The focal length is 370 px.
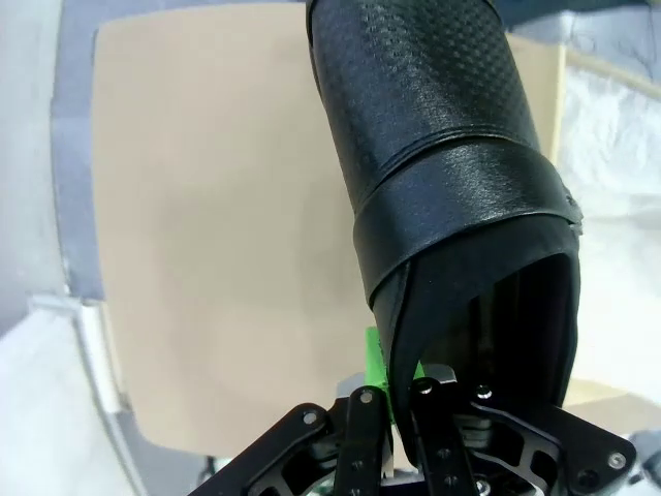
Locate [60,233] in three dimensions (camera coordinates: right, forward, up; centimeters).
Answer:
(-125.0, 135.6, 15.0)

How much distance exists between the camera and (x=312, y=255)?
0.384 meters

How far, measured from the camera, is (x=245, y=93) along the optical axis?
0.324 meters

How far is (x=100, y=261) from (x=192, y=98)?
22.3 cm

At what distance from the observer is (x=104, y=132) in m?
0.331

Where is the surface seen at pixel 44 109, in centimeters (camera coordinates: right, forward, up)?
(-125.6, 114.5, 67.4)

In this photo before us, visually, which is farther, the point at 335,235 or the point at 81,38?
the point at 81,38

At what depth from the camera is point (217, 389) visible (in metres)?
0.450

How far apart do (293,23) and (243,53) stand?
0.056 m

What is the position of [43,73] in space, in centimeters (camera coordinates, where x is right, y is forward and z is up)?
(-124.1, 106.6, 81.2)

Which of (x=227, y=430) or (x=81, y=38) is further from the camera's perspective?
(x=81, y=38)

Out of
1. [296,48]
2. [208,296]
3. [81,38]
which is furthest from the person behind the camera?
[81,38]

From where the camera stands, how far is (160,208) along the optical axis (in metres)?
0.364

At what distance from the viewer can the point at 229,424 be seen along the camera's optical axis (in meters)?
0.473

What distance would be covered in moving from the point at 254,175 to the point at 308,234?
8.0cm

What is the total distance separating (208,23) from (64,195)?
1.451 m

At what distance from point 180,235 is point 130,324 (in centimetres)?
14.9

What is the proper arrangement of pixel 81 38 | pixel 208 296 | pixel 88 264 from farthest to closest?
pixel 88 264
pixel 81 38
pixel 208 296

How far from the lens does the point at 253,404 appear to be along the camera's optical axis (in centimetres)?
45.7

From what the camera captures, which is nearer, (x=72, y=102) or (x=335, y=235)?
(x=335, y=235)

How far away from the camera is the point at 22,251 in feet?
4.233

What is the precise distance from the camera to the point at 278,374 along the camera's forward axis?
43.9 cm

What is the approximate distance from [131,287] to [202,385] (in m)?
0.156
